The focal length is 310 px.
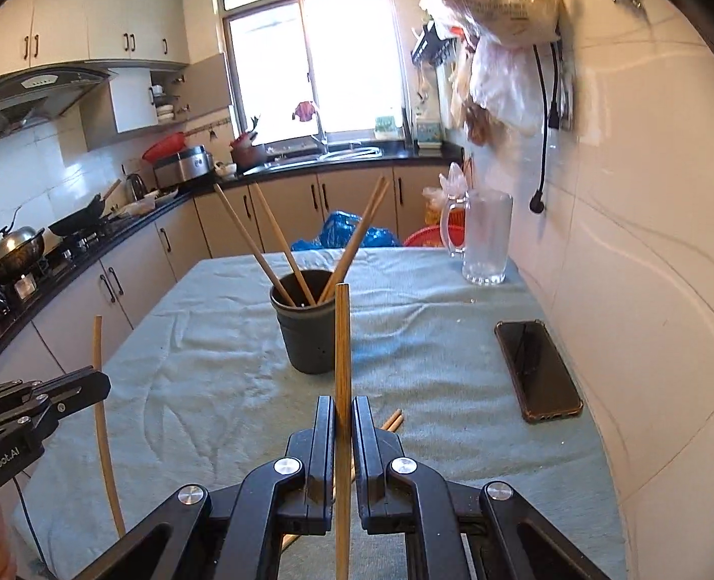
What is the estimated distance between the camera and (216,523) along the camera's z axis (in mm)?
53

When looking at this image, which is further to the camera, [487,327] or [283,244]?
[487,327]

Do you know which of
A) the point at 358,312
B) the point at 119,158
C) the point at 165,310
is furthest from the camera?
the point at 119,158

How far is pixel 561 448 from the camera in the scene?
0.752ft

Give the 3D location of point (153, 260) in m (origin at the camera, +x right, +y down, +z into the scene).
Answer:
(-0.925, -0.159, 1.198)

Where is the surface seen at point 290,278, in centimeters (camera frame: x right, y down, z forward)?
(-7.7, -1.4, 35.5)

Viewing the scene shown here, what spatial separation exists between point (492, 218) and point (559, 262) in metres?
0.255

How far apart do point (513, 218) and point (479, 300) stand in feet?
1.641

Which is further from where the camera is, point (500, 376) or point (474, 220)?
point (474, 220)

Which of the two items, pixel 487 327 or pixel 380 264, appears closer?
pixel 487 327

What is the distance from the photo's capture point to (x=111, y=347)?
2.971 feet

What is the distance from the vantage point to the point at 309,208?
1514 millimetres

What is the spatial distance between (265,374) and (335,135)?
186.8cm

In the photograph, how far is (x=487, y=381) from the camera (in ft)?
1.050

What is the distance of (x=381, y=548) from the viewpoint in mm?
178

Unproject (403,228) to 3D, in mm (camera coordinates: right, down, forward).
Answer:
(237, -314, 1530)

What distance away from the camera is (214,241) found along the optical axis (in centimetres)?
164.5

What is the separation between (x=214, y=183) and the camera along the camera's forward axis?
151.7 centimetres

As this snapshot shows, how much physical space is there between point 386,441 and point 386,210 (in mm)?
1476

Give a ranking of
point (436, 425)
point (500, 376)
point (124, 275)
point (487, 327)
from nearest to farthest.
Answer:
point (436, 425)
point (500, 376)
point (487, 327)
point (124, 275)

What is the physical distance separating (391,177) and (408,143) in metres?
0.499

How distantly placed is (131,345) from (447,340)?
506 millimetres

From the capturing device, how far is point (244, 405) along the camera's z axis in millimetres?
315
